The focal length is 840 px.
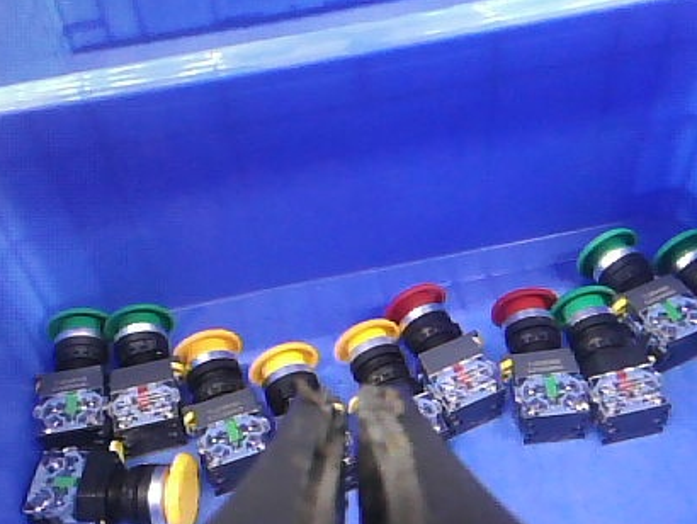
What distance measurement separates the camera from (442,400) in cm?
41.9

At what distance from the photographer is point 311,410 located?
0.340 ft

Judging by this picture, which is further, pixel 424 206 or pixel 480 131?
pixel 424 206

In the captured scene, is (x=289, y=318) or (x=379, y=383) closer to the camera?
(x=379, y=383)

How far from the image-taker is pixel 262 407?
42.6 cm

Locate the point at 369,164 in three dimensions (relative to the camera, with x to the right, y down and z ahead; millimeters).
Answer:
(11, -52, 447)

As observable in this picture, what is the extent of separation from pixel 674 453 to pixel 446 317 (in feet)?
0.427

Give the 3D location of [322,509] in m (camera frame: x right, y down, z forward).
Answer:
(-0.003, 0.024, 0.081)

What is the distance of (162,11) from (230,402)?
39.3 cm

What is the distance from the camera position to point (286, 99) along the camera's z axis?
40.8 centimetres

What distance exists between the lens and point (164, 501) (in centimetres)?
38.6

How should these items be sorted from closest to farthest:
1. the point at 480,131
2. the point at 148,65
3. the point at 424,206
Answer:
the point at 148,65 < the point at 480,131 < the point at 424,206

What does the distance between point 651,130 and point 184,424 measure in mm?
302

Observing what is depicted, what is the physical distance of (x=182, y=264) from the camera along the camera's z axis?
471 millimetres

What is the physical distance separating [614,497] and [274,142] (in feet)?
0.786

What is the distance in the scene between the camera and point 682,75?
450 mm

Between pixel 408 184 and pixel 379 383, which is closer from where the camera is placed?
pixel 379 383

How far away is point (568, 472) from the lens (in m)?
0.415

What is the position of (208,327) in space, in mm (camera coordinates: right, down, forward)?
(-81, 38, 487)

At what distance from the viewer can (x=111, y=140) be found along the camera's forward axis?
40.5 cm

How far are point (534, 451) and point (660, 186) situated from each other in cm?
18.9

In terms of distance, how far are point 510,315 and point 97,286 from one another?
228 mm

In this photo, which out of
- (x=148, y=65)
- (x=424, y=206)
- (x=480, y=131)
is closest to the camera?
(x=148, y=65)
